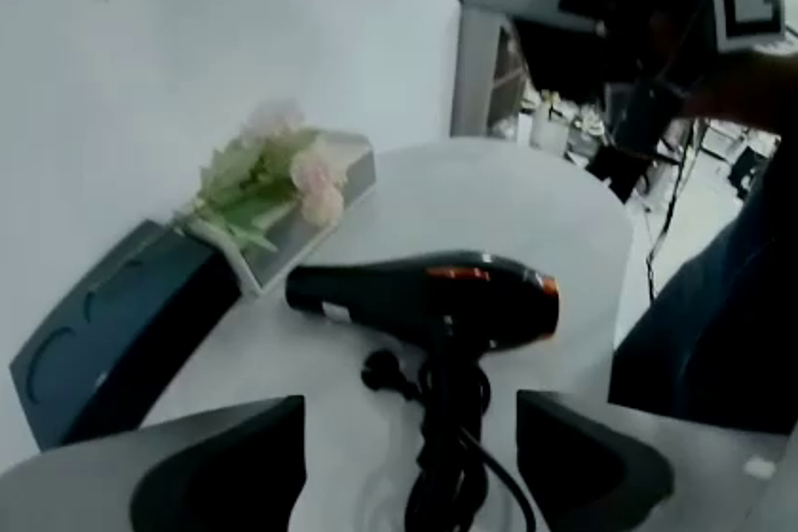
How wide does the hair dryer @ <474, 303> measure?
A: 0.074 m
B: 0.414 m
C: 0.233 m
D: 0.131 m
A
